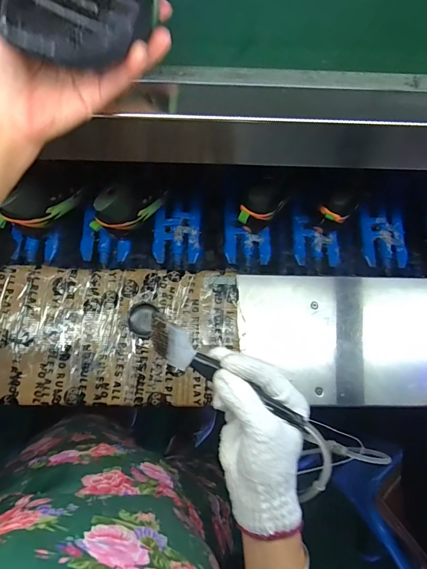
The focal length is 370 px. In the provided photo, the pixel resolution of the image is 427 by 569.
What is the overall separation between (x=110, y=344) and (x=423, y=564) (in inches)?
33.30

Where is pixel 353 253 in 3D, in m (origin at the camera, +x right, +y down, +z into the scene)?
(0.349, -0.077, 0.928)

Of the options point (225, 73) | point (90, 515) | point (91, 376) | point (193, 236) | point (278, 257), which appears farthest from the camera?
point (278, 257)

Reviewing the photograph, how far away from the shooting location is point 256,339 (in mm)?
678

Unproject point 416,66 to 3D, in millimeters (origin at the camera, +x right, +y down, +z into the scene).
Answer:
(208, -223, 383)

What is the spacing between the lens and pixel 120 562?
0.758ft

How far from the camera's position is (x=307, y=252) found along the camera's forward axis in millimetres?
746

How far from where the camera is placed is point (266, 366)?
1.104 feet

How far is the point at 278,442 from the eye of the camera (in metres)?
0.31

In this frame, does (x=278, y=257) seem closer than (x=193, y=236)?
No

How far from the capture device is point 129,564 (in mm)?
234

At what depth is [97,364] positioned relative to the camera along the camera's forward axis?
2.128 feet

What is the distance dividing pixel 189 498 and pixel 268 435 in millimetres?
198

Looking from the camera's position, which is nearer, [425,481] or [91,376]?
[91,376]

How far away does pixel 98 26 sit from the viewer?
27.1 centimetres

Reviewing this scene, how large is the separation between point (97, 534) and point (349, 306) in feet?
3.61

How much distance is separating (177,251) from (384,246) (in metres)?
0.42

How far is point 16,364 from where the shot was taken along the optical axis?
25.41 inches

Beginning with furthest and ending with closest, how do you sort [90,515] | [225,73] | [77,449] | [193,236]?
[193,236] → [77,449] → [225,73] → [90,515]

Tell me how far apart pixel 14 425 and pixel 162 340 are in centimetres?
105.7

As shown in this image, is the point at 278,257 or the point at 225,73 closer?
the point at 225,73

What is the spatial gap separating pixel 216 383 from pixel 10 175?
0.788 ft

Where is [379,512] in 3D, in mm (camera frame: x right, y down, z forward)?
(382, 525, 862)
